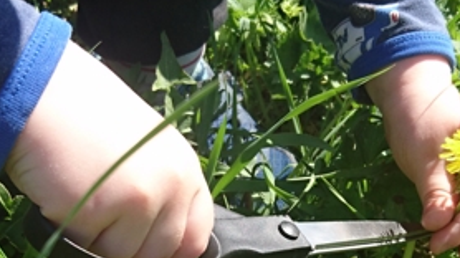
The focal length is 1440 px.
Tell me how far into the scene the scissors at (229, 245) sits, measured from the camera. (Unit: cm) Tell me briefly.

63.1 cm.

